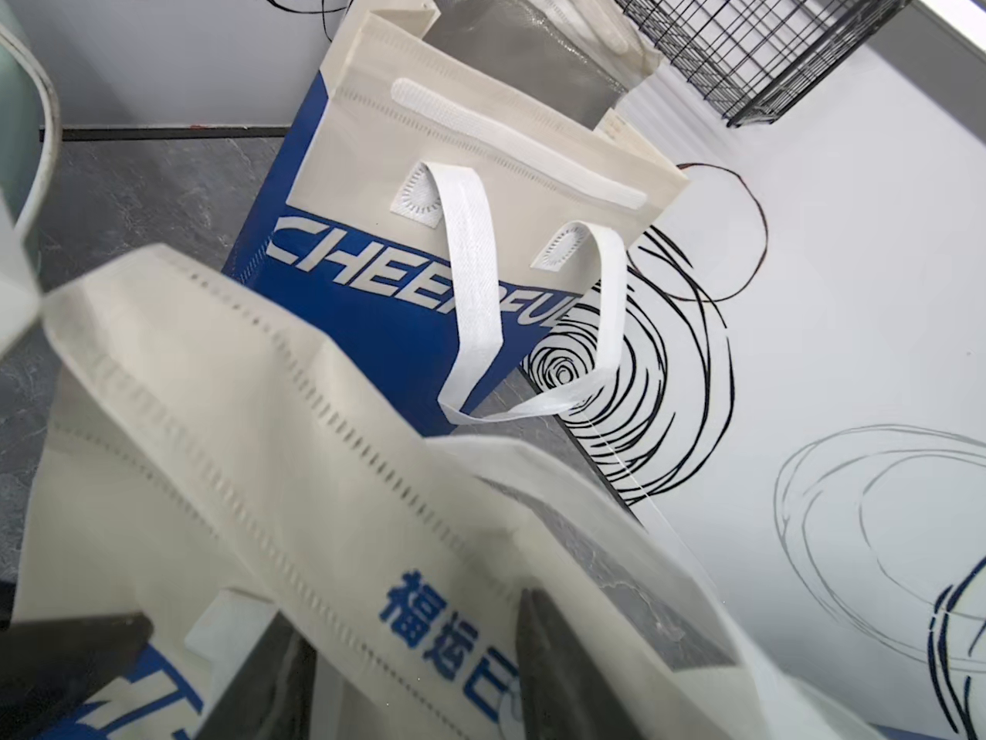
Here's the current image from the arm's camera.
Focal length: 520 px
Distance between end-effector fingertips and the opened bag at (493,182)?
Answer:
Close to 0.18 m.
